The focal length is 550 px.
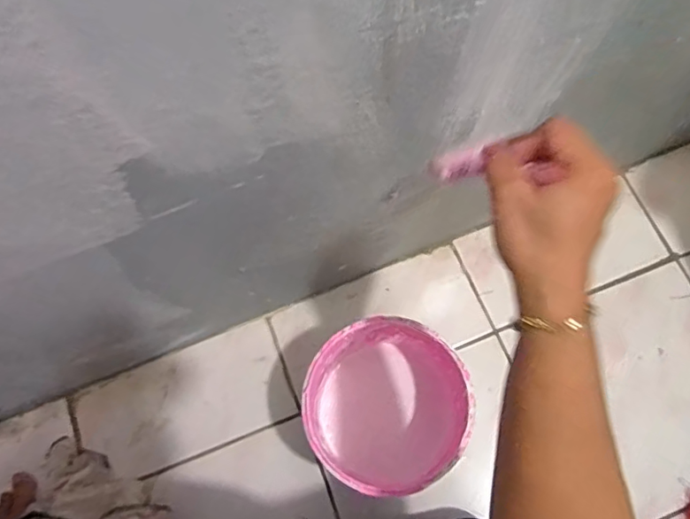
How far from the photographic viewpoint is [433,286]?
78.6 cm

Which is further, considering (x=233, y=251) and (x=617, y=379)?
(x=617, y=379)

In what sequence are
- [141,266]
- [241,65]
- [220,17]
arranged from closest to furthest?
1. [220,17]
2. [241,65]
3. [141,266]

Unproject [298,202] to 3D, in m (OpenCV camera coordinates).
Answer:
(-0.043, -0.053, 0.509)

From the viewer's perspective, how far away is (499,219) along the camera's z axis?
1.046 feet

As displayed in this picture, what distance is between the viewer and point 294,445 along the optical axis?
2.339ft

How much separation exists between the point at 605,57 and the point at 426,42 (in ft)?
0.709

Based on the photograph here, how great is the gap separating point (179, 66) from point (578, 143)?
9.04 inches

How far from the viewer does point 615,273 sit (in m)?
0.755

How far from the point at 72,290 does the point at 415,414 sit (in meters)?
0.406

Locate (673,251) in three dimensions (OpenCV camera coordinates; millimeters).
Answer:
(463, -11, 757)

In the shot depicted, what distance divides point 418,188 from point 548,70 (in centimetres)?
17.6

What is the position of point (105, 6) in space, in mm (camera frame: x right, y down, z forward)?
(-111, -117, 257)

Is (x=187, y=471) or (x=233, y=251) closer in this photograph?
(x=233, y=251)

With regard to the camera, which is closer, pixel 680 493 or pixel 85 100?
pixel 85 100

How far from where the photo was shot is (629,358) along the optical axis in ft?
2.324

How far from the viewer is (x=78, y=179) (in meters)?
0.354

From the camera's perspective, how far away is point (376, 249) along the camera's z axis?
2.277 ft

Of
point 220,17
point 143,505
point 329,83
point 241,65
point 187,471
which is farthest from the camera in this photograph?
point 187,471

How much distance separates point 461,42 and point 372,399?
45.9 centimetres

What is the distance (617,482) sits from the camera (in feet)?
1.063

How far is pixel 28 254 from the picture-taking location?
1.332ft

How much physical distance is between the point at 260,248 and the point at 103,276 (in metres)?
0.147
